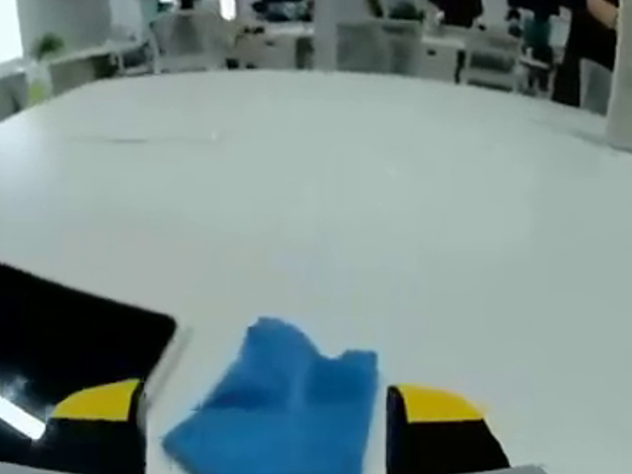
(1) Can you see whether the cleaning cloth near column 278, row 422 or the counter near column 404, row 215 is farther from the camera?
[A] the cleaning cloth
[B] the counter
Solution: B
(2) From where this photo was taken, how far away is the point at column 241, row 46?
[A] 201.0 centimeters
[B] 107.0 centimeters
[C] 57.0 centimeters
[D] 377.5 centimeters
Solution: A
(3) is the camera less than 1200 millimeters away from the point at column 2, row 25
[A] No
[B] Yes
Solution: A
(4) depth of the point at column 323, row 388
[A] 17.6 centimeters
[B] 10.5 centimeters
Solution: A
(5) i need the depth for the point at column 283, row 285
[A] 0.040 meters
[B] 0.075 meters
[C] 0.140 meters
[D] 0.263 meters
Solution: D
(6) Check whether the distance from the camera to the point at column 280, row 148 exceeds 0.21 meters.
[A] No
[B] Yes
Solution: B
